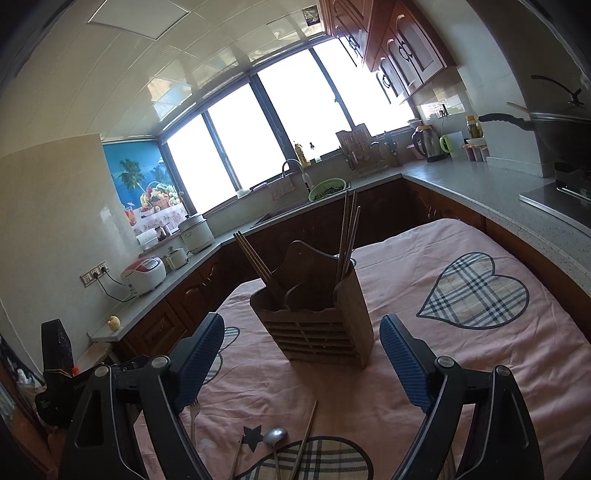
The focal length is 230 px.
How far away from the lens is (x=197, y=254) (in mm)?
1762

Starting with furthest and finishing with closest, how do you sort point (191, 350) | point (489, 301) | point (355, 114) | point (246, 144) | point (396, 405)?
1. point (246, 144)
2. point (355, 114)
3. point (489, 301)
4. point (396, 405)
5. point (191, 350)

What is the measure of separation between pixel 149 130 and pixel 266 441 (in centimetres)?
292.8

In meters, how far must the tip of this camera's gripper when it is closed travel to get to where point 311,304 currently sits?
0.194

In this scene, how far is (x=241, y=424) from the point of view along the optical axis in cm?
26.2

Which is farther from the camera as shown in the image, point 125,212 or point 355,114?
point 355,114

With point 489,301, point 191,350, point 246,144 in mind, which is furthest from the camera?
point 246,144

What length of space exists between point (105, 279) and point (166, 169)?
1.606 meters

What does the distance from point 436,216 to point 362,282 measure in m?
0.679

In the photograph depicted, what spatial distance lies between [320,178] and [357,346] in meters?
1.825

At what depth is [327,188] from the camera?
5.880 feet

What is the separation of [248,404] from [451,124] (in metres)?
1.865

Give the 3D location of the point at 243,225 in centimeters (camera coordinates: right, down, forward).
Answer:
(-54.1, -26.5, 214.3)

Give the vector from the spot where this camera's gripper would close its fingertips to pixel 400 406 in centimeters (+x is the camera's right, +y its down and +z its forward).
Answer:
(11.8, 14.6, 7.6)

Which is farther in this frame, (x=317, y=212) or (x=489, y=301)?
(x=317, y=212)

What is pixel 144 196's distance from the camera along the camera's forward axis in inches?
73.43

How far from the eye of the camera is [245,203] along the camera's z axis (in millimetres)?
2208

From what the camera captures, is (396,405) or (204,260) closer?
(396,405)

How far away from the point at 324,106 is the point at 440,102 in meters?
1.093

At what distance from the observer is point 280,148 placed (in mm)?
2090

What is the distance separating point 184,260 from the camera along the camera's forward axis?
5.172 ft

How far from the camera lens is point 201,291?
1.416 metres

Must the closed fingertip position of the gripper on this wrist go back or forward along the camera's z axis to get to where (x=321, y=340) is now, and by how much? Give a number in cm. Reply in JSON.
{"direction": "forward", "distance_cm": 17.2}

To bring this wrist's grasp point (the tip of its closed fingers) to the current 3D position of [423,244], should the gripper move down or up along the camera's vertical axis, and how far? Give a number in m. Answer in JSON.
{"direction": "up", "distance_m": 0.058}

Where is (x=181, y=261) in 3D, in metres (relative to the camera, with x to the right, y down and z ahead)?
(-0.898, 0.066, 1.554)

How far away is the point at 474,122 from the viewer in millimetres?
831

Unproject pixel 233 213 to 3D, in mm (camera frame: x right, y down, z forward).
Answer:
(-699, -415, 2289)
